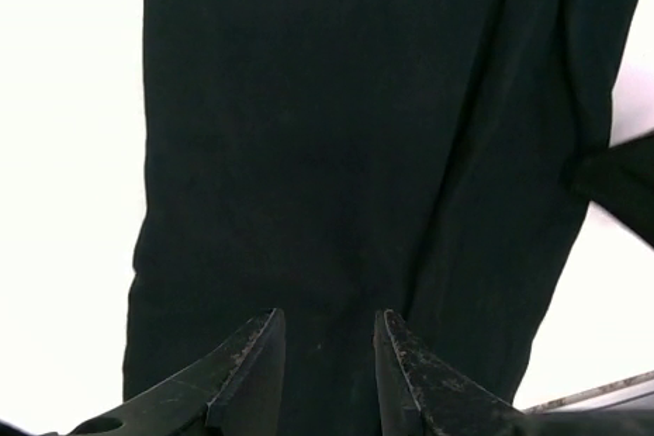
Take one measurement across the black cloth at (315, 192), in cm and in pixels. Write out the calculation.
Real size ≈ 22.2 cm
Edges: (146, 184), (585, 206)
Apparent size = √((585 - 146)² + (206 - 184)²) = 440 px
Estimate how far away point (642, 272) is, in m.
0.338
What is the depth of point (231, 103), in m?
0.233
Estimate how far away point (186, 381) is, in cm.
9.4
